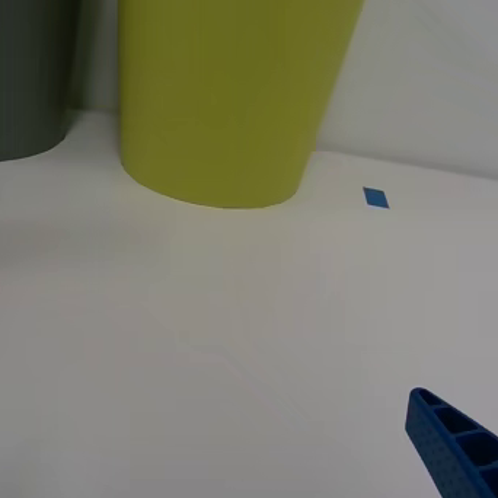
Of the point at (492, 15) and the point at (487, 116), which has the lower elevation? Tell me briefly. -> The point at (487, 116) is lower.
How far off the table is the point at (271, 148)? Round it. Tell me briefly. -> It's 5 cm up.
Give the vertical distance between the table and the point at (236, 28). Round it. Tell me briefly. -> Its height is 13 cm.
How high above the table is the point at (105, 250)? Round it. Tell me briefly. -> Its height is 0 cm.
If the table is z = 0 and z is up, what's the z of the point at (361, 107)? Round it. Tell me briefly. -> It's 5 cm up.
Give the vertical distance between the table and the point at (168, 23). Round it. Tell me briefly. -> It's 13 cm up.
